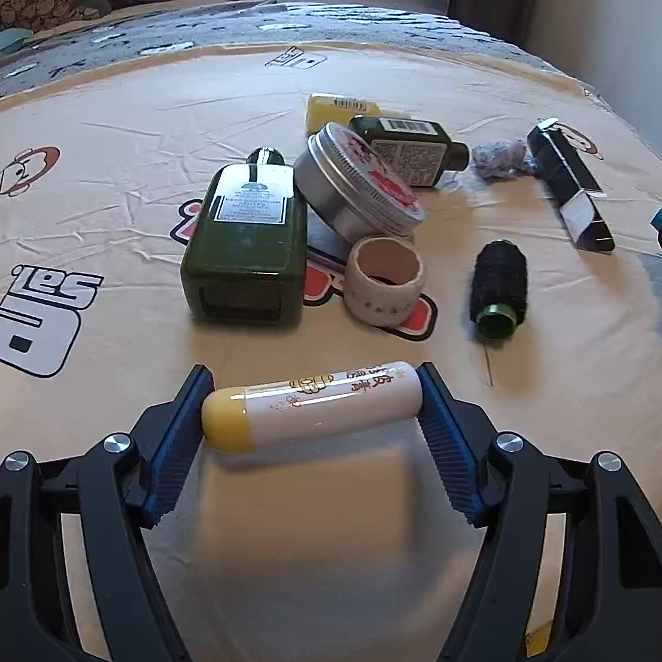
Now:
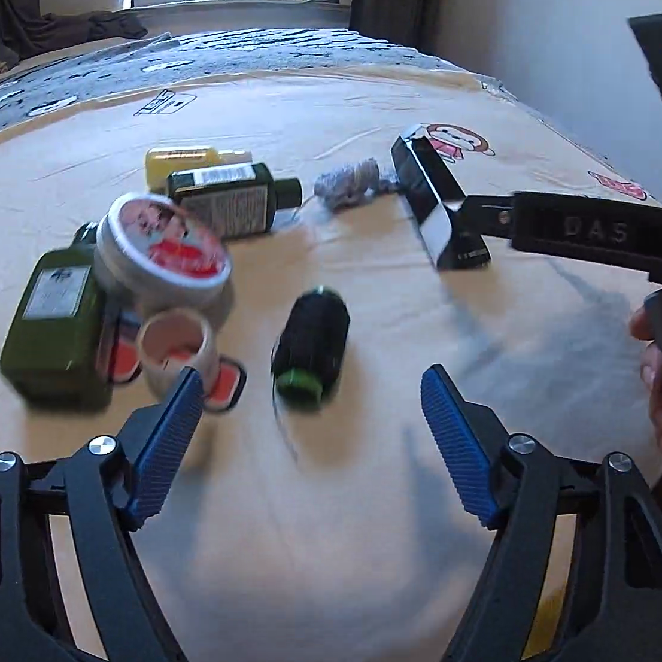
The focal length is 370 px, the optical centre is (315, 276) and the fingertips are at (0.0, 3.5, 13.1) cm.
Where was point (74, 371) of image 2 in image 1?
[284, 280]
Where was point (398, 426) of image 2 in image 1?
[565, 368]
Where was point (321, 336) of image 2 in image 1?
[519, 280]
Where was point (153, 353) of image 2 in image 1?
[366, 273]
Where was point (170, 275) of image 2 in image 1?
[392, 200]
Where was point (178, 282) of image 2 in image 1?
[399, 208]
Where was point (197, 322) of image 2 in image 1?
[410, 250]
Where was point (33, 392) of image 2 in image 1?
[213, 303]
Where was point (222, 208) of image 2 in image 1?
[404, 157]
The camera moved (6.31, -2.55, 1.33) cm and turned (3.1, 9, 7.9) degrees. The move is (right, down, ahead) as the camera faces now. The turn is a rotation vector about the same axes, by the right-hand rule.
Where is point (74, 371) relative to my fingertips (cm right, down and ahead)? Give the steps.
In image 1: (284, 280)
Lens distortion: too large to triangulate
Depth by eye ≈ 11.7 cm
Right of the camera ≈ -9.3 cm
Down from the camera ≈ 3.7 cm
Offset = (right, down, depth) - fingertips = (-9.3, 3.7, 11.7) - (0.0, 3.5, 13.1) = (-9.3, 0.2, -1.4) cm
If I closed now, would that point be between the fingertips? no
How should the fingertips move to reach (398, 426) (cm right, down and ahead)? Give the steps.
In image 1: (565, 368)
Lens distortion: too large to triangulate
Depth by eye ≈ 14.1 cm
Right of the camera ≈ 3.4 cm
Down from the camera ≈ 6.2 cm
Offset = (right, down, depth) - fingertips = (3.4, 6.2, 14.1) - (0.0, 3.5, 13.1) = (3.4, 2.7, 1.0) cm
If I closed now, would that point be between the fingertips? no
